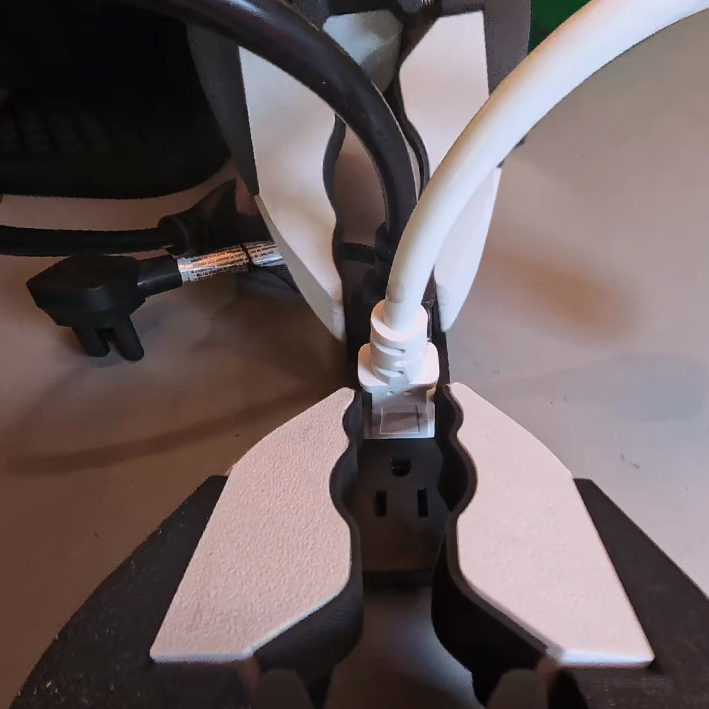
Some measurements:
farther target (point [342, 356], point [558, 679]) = point [342, 356]
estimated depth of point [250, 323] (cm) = 24
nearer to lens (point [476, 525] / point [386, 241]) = point [476, 525]
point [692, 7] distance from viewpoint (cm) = 7
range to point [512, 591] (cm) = 6
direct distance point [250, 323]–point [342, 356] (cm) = 5
